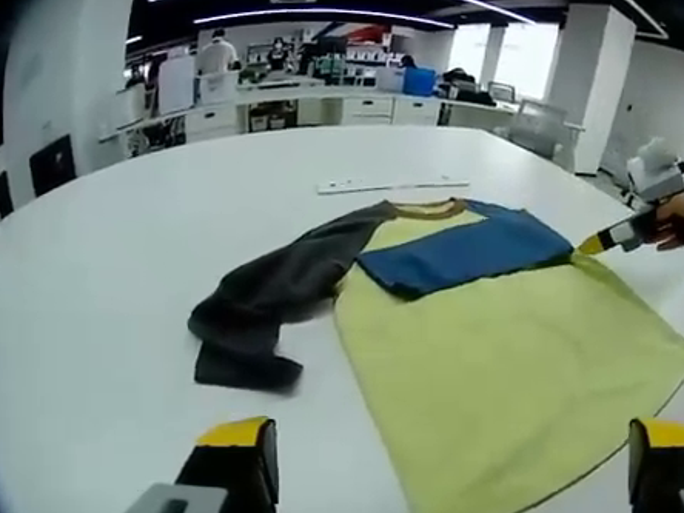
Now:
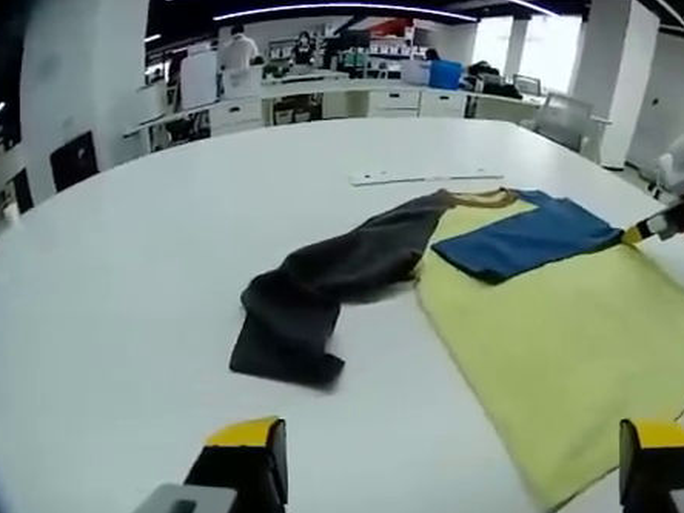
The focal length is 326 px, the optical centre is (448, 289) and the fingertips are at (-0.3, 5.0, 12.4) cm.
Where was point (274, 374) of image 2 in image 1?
[238, 383]
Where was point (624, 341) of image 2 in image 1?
[575, 358]
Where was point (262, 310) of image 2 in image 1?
[209, 332]
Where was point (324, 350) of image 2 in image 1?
[275, 362]
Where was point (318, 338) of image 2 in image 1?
[266, 350]
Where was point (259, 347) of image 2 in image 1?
[219, 360]
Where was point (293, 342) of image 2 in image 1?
[245, 357]
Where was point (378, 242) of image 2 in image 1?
[310, 256]
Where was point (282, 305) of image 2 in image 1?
[227, 326]
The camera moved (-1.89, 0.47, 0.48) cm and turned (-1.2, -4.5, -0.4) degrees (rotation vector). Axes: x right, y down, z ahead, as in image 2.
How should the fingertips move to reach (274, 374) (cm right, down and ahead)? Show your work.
Same point in image 1: (238, 383)
Lens distortion: too large to triangulate
Estimated depth ~ 22.0 cm
Right of the camera ~ -13.4 cm
Down from the camera ~ 6.5 cm
From the fingertips = (right, down, depth) - fingertips = (-13.4, 6.5, 22.0) - (-0.3, 5.0, 12.4) = (-13.1, 1.5, 9.6) cm
Between the fingers? no
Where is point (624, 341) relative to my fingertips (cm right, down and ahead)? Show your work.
Same point in image 1: (575, 358)
Lens distortion: too large to triangulate
Estimated depth ~ 29.5 cm
Right of the camera ~ 18.0 cm
Down from the camera ~ 5.2 cm
From the fingertips = (right, down, depth) - fingertips = (18.0, 5.2, 29.5) - (-0.3, 5.0, 12.4) = (18.3, 0.2, 17.1) cm
Between the fingers? no
